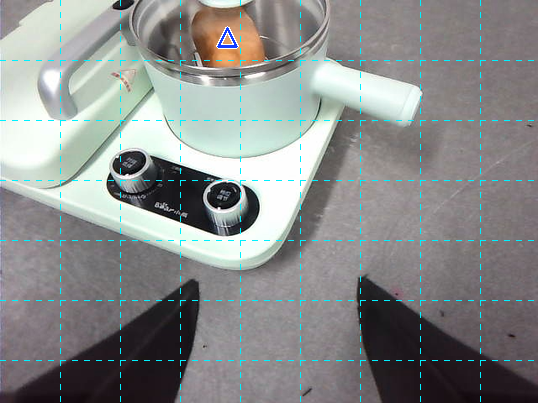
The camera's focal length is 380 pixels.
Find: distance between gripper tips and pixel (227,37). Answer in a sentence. It measures 24.0 centimetres.
